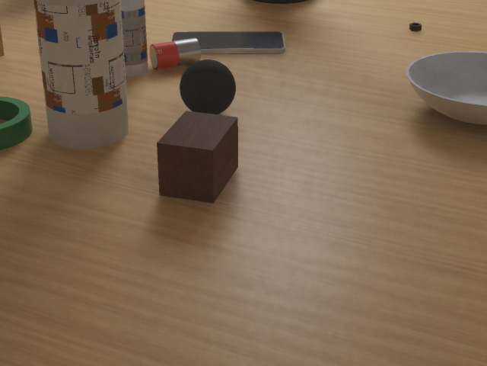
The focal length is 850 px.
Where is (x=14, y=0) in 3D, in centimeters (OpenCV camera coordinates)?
(-37.9, -30.1, 141.3)

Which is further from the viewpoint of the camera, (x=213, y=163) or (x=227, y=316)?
(x=213, y=163)

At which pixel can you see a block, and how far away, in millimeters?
(198, 156), 789 millimeters

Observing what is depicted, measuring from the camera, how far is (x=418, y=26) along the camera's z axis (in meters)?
1.267

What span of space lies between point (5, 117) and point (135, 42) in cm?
20.2

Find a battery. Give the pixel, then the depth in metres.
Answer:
(174,53), 1.115 metres

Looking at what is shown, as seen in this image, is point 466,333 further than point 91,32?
No

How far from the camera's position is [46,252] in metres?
0.731

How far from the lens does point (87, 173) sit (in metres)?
0.862

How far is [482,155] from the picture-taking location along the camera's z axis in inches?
35.39

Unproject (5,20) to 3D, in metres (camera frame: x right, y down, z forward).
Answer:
(-0.365, -0.248, 1.313)

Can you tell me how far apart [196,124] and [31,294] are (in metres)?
0.245

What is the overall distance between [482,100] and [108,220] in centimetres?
49.6

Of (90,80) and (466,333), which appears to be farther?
(90,80)

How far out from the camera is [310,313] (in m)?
0.656

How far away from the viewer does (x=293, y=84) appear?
42.53 inches

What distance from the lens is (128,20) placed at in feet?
3.505

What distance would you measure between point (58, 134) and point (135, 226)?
19.7 centimetres

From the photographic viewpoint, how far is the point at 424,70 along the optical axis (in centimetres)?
103.9
